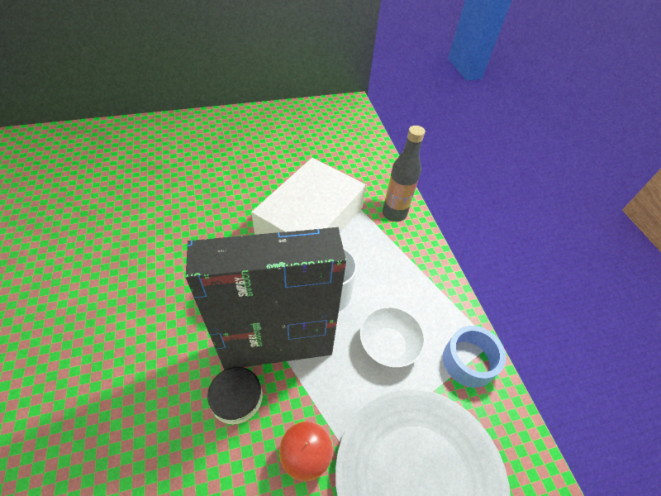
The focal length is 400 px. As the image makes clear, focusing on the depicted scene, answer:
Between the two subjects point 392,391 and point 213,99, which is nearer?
point 392,391

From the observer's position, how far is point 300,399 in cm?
68.0

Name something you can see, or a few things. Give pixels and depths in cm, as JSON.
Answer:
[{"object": "can", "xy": [235, 395], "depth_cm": 64.5}, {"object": "box", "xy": [311, 201], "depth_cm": 85.5}, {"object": "bottle", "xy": [404, 178], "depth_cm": 82.8}]

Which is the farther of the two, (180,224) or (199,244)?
(180,224)

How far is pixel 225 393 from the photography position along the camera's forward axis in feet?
2.12

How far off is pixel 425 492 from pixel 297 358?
0.937 ft

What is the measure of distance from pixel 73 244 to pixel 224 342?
1.526ft

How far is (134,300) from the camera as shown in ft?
2.54

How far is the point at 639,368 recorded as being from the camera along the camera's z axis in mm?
1475

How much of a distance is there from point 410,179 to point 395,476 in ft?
1.76

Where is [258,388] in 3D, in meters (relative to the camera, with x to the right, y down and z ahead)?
(-0.117, 0.228, 0.653)

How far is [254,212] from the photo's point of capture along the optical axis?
32.61 inches

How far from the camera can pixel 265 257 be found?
1.614ft

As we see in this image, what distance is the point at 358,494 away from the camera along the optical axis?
59.1 centimetres

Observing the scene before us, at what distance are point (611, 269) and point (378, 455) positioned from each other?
1.61 metres

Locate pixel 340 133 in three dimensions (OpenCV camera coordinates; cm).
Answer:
(2.6, -31.8, 112.1)

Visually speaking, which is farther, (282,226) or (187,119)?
(187,119)

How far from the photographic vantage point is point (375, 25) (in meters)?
1.10
